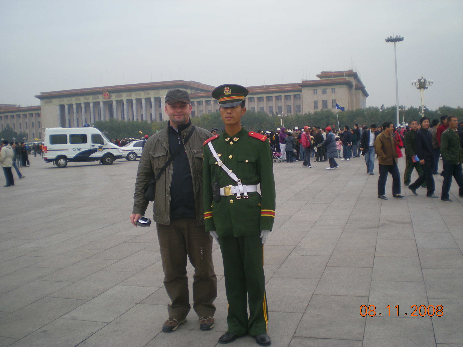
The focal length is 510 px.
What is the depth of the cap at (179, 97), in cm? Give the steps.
Edges: (165, 97), (189, 96)
Real size ≈ 18.0 cm
Size in pixels = √((189 - 165)² + (97 - 96)²) = 24 px
Depth = focal length · real size / size in pixels = 510 · 18.0 / 24 = 382.5 cm
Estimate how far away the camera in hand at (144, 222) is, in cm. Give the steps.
Edges: (135, 222), (151, 222)
Real size ≈ 12.1 cm
Size in pixels = 151 - 135 = 16 px
Depth = focal length · real size / size in pixels = 510 · 12.1 / 16 = 385.7 cm
